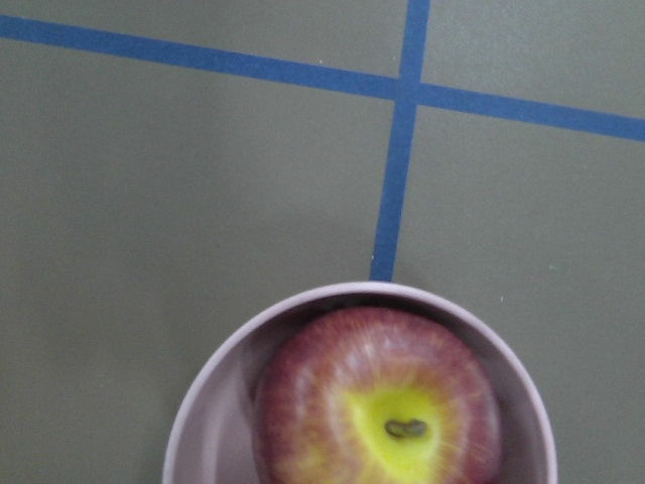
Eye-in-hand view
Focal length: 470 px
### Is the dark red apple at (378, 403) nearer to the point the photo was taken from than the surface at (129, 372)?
Yep

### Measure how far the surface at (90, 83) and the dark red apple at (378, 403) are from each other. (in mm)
175

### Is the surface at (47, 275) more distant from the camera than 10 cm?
Yep

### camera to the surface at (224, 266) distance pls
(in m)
0.198

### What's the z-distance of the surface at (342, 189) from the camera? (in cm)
20.1

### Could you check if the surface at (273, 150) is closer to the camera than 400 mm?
Yep

